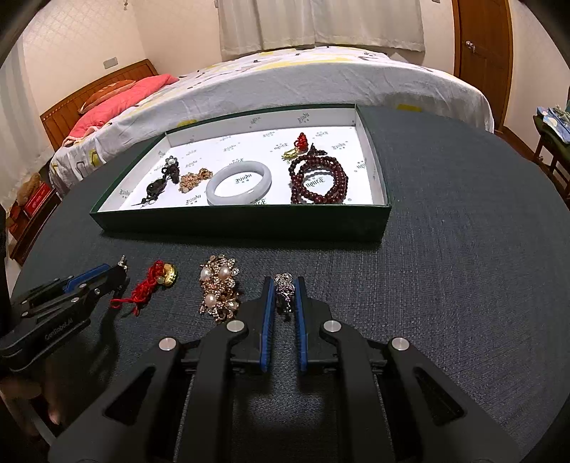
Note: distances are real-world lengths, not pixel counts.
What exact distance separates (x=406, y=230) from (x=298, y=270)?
91mm

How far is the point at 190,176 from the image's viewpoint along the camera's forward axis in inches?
9.36

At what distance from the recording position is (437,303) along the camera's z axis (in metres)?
0.11

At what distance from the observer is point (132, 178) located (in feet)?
0.89

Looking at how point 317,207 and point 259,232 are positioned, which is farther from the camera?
point 259,232

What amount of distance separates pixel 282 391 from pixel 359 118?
0.933 ft

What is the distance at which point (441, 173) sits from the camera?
198mm

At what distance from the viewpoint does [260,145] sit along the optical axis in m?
0.28

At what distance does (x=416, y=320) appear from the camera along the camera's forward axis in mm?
109

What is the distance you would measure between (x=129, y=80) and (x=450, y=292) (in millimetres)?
1850

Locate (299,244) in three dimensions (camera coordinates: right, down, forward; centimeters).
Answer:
(1.1, 1.1, 16.2)

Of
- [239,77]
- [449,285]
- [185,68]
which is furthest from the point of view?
[185,68]

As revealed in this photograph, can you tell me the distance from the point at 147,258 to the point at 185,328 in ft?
0.29

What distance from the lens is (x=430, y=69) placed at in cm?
41.5

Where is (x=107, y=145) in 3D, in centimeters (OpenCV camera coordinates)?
(-68.9, -33.0, 59.7)

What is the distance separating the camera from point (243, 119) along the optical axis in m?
0.30

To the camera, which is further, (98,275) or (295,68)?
(295,68)
